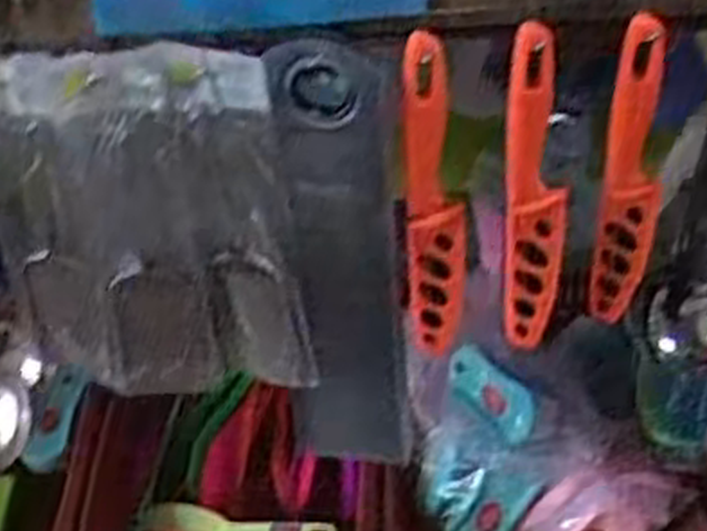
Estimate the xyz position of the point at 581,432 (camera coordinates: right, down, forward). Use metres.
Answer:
(0.179, 0.131, 0.869)

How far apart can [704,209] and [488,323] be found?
37.8 centimetres

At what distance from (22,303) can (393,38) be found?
0.963 feet

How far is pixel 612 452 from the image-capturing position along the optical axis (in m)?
0.854

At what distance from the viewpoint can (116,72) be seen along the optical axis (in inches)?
22.97

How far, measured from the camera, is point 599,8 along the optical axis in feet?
1.861

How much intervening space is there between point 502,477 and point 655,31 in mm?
429

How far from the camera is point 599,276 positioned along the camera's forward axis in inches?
26.59

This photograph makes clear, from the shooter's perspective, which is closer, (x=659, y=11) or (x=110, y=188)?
(x=659, y=11)

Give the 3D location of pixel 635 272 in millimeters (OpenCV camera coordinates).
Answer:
(170, 4, 670)

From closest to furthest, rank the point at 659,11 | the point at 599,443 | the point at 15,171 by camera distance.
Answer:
the point at 659,11 → the point at 15,171 → the point at 599,443

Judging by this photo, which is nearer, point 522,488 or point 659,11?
point 659,11

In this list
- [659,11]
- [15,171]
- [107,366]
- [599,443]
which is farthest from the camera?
[599,443]

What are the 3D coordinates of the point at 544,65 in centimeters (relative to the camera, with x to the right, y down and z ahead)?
(9.8, -10.3, 57.5)

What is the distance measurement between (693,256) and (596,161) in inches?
3.64

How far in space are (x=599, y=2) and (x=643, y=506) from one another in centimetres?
43.2

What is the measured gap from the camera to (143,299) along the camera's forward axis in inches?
27.24

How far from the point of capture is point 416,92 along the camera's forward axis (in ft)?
1.910

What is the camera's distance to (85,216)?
0.656 m

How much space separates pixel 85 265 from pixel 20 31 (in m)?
0.150

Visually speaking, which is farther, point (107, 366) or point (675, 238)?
point (107, 366)

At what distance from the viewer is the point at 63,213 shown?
25.79 inches

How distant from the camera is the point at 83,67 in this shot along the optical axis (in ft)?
1.920
